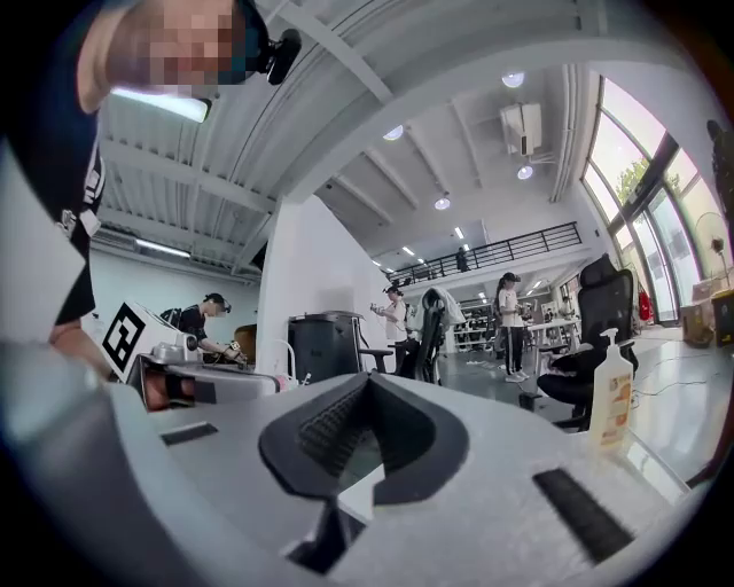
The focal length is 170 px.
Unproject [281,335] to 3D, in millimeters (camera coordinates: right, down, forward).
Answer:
(-797, 426, 1454)

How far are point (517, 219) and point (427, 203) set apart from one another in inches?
133.67

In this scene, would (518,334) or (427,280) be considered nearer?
(518,334)

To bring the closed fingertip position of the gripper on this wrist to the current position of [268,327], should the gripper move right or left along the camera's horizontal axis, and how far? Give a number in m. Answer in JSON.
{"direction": "left", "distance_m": 0.871}

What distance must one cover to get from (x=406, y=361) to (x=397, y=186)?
20.079 feet

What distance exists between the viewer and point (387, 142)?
13.797 ft

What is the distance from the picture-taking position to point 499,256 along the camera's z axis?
4711 mm

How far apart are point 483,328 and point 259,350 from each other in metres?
5.91

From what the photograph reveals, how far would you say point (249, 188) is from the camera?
5.769 feet

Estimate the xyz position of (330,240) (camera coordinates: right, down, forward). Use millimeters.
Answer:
(-758, -979, 3348)

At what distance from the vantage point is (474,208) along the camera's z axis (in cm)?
530.5

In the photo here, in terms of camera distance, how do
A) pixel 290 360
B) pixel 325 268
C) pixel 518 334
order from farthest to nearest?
1. pixel 325 268
2. pixel 518 334
3. pixel 290 360

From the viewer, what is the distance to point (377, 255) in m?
7.88

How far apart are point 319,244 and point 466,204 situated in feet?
18.24

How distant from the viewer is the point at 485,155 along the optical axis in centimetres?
380.8

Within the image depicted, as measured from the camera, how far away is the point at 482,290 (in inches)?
210.62

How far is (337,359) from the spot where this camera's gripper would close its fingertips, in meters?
1.37

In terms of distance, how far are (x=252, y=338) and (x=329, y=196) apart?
548.6 cm

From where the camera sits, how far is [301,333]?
1.46 meters

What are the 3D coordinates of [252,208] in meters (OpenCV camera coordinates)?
(-1.469, -1.027, 1.834)

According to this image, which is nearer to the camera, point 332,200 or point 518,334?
point 518,334

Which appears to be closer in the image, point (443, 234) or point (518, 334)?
point (518, 334)

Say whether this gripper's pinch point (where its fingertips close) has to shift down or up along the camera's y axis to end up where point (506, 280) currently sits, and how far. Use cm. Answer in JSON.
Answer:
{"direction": "up", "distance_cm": 17.8}

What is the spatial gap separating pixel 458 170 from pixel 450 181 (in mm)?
527

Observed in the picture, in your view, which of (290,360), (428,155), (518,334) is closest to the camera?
(290,360)

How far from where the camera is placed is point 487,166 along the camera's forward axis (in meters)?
4.16

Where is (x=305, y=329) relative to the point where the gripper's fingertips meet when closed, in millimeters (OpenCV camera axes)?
(-544, 304, 1331)
